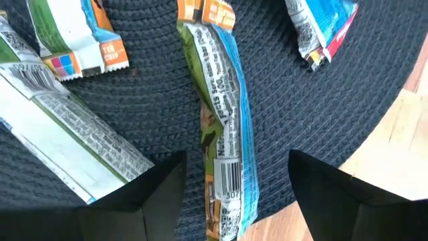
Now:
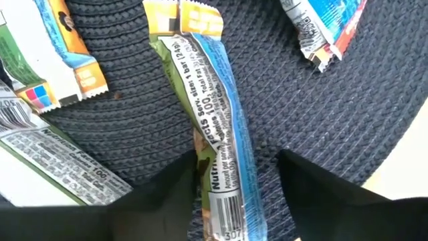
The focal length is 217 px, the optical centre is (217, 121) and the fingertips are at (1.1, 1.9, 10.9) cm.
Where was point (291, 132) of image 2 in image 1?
[284, 120]
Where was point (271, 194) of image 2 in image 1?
[262, 171]
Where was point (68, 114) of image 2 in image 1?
[87, 84]
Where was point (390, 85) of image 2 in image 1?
[367, 88]
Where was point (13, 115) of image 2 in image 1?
[40, 78]
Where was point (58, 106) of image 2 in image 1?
[80, 75]
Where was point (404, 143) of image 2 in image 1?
[373, 137]
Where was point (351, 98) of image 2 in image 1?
[335, 95]
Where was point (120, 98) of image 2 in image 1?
[137, 75]
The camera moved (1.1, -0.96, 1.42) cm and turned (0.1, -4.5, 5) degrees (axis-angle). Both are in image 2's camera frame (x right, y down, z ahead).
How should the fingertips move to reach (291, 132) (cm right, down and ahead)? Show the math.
In image 1: (284, 120)
Lens distortion: small
Without the rotation = (284, 120) rotated by (-0.1, 4.5, -5) degrees = (303, 114)
Disparity in y = 114 - 132 = -18 px
Pixels from centre = 114 - 121 = -7 px
Depth = (focal length · move down - pixels from centre · move ahead) / disparity = (217 · (-0.96) - (-7) · 1.42) / (-18) = (-208.32 - (-9.94)) / (-18) = -198.38 / (-18) = 11.0 cm
Right of the camera = (x - centre x) · depth / focal length = (291 - 217) · 11.0 / 217 = 3.8 cm
Down from the camera = (y - centre y) · depth / focal length = (132 - 121) · 11.0 / 217 = 0.6 cm
From the fingertips = (right, down, depth) - fingertips = (3.8, 0.6, 11.0) - (1.1, 1.9, 10.9) = (2.7, -1.3, 0.1) cm
Is that point where the fingertips would close? maybe
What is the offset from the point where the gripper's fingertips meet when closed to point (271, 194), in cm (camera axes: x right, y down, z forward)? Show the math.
In image 1: (262, 171)
Lens distortion: small
Without the rotation = (262, 171) rotated by (-0.1, 4.5, -5) degrees = (284, 167)
Disparity in y = 167 - 194 = -27 px
Pixels from centre = 167 - 121 = 46 px
Depth = (focal length · move down - pixels from centre · move ahead) / disparity = (217 · (-0.96) - 46 · 1.42) / (-27) = (-208.32 - 65.32) / (-27) = -273.64 / (-27) = 10.1 cm
Right of the camera = (x - centre x) · depth / focal length = (271 - 217) · 10.1 / 217 = 2.5 cm
Down from the camera = (y - centre y) · depth / focal length = (194 - 121) · 10.1 / 217 = 3.4 cm
From the fingertips = (right, down, depth) - fingertips = (2.5, 3.4, 10.1) - (1.1, 1.9, 10.9) = (1.4, 1.5, -0.8) cm
Is that point where the fingertips would close? maybe
